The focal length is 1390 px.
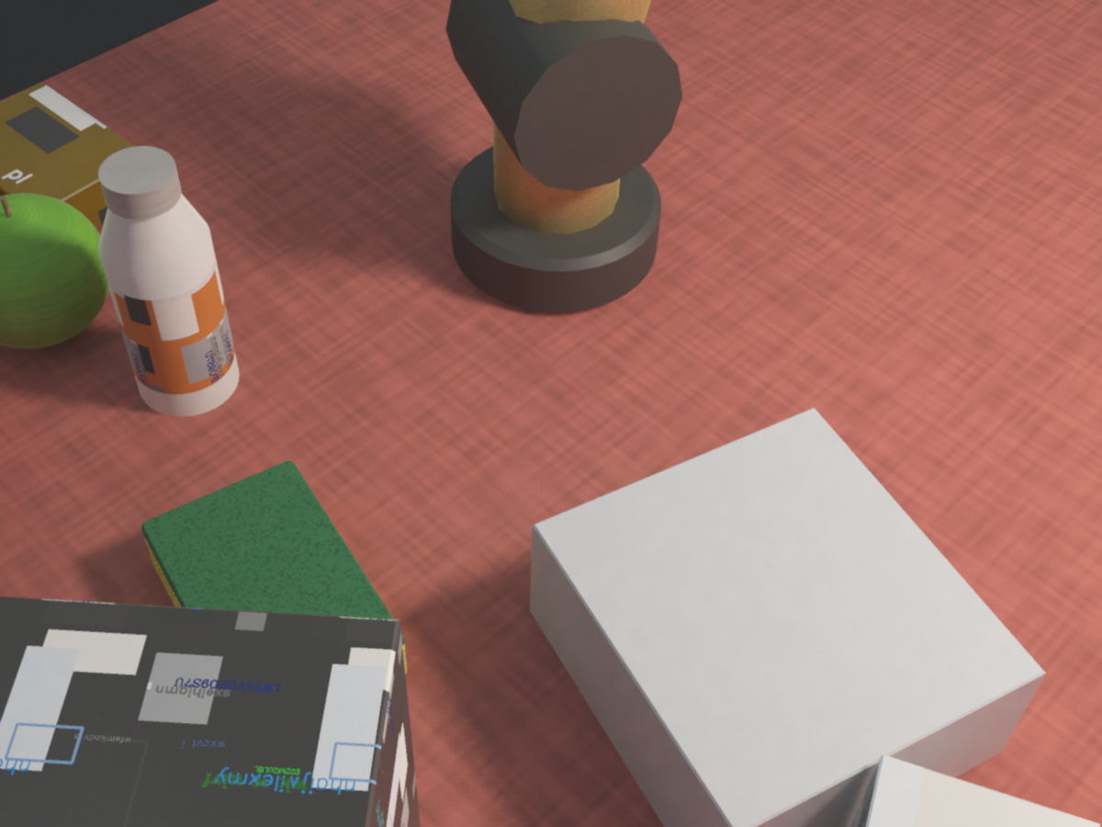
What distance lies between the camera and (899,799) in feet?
1.460

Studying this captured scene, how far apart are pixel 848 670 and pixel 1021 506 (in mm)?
169

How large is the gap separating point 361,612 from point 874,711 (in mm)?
193

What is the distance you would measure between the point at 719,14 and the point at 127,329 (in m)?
0.439

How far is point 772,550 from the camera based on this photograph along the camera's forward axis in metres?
0.517

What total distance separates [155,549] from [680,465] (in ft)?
0.685

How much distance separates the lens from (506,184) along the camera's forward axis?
660mm

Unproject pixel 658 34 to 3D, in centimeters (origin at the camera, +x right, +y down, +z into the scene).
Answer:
(6.5, -22.8, 84.1)

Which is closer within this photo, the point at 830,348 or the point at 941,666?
the point at 941,666

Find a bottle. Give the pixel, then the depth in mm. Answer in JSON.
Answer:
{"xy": [165, 285], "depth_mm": 571}

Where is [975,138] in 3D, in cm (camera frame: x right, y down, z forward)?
(23.8, -15.4, 78.2)

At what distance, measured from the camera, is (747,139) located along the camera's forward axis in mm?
776

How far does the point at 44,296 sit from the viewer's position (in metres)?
0.614

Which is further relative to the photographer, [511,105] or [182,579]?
[511,105]

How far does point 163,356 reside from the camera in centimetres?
60.1

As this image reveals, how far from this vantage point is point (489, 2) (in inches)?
24.09

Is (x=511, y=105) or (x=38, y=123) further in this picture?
(x=38, y=123)

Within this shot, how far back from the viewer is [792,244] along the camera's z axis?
0.719 m
